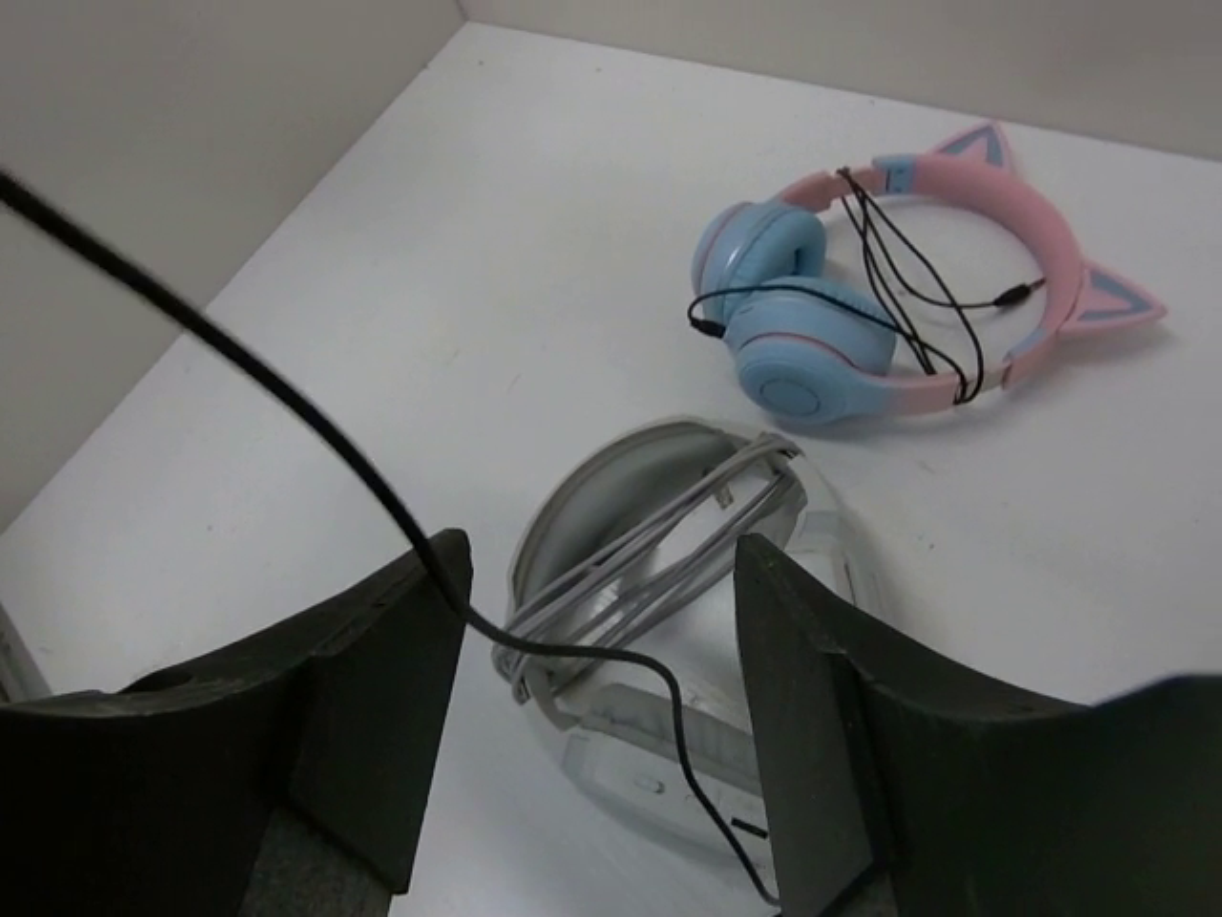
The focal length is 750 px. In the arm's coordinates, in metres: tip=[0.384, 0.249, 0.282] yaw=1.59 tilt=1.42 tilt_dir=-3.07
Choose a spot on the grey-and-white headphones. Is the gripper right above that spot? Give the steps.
Grey-and-white headphones: pixel (631, 543)
Going straight down, the gripper lands at: (799, 755)
Error right in the picture ≈ -0.069 m
Error up in the picture ≈ 0.101 m
Picture right, in the arm's axes = (cos(yaw), sin(yaw)) = (cos(1.59), sin(1.59)) = (-0.019, 1.000)
Picture up, in the arm's axes = (-sin(yaw), cos(yaw)) = (-1.000, -0.019)
Move = error right × picture right + error up × picture up = -0.069 × (-0.019, 1.000) + 0.101 × (-1.000, -0.019) = (-0.100, -0.071) m
New position = tip + move = (0.384, 0.249) + (-0.100, -0.071) = (0.284, 0.178) m
Length of the move = √((-0.100)² + (-0.071)²) = 0.123 m
Lined up (within 0.02 m)? 0.123 ≥ 0.02, so no
